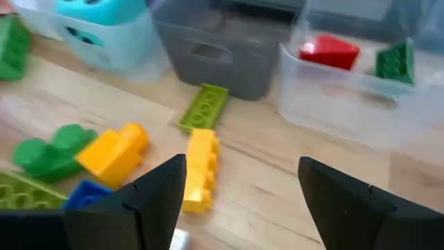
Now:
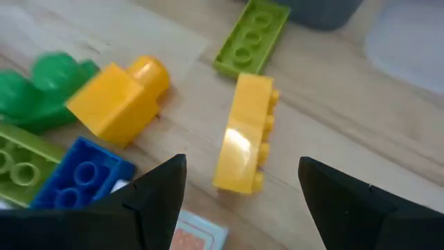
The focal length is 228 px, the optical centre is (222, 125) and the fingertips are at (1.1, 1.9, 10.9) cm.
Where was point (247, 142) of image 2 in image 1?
[197, 171]
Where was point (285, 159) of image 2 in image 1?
[229, 183]
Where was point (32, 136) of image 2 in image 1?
[46, 184]
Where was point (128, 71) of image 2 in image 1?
[119, 133]
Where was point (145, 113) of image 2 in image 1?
[131, 160]
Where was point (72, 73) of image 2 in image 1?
[81, 137]
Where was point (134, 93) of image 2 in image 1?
[124, 147]
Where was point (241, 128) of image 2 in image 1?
[194, 163]
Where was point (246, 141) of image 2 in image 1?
[197, 170]
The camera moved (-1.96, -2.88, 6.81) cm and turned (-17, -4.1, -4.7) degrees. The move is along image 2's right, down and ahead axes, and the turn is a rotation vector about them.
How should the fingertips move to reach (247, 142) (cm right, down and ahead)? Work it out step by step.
In image 1: (197, 171)
Lens distortion: small
Without the rotation = (197, 171) rotated by (17, 4.1, 4.7) degrees = (213, 101)
Shift in y = 101 − 142 = -41 px
Pixels from centre = 101 − 125 = -24 px
Depth = (focal length × move down − pixels from centre × move ahead) ÷ shift = (228 × (-2.88) − (-24) × 6.81) ÷ (-41) = (-656.64 − (-163.44)) ÷ (-41) = -493.2 ÷ (-41) = 12.0 cm
Right of the camera = (x − centre x) × depth ÷ focal length = (247 − 222) × 12.0 ÷ 228 = 1.3 cm
Down from the camera = (y − centre y) × depth ÷ focal length = (142 − 125) × 12.0 ÷ 228 = 0.9 cm
Offset = (right, down, depth) − fingertips = (1.3, 0.9, 12.0) − (1.1, 1.9, 10.9) = (0.2, -1.0, 1.1) cm
Between the fingers? maybe
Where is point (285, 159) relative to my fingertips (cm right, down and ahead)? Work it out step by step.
In image 1: (229, 183)
Lens distortion: small
Without the rotation = (229, 183) rotated by (17, 4.1, 4.7) degrees = (243, 115)
Shift in y = 115 − 159 = -44 px
Pixels from centre = 115 − 125 = -10 px
Depth = (focal length × move down − pixels from centre × move ahead) ÷ shift = (228 × (-2.88) − (-10) × 6.81) ÷ (-44) = (-656.64 − (-68.1)) ÷ (-44) = -588.54 ÷ (-44) = 13.4 cm
Right of the camera = (x − centre x) × depth ÷ focal length = (285 − 222) × 13.4 ÷ 228 = 3.7 cm
Down from the camera = (y − centre y) × depth ÷ focal length = (159 − 125) × 13.4 ÷ 228 = 2.0 cm
Offset = (right, down, depth) − fingertips = (3.7, 2.0, 13.4) − (1.1, 1.9, 10.9) = (2.6, 0.1, 2.5) cm
Between the fingers? no
